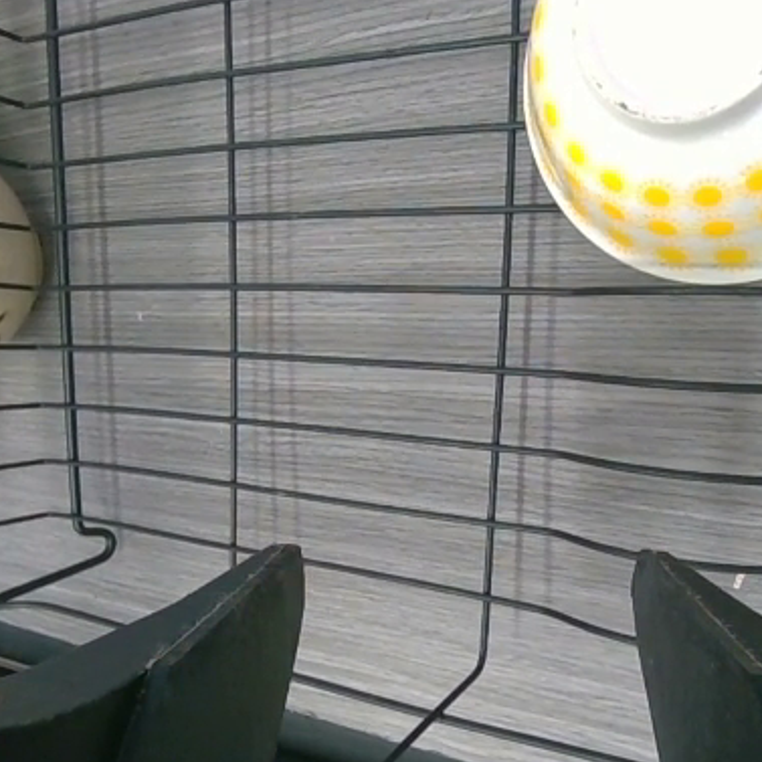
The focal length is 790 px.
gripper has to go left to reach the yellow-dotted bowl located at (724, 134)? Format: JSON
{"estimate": false}
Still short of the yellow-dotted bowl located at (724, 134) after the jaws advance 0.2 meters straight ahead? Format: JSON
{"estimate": false}
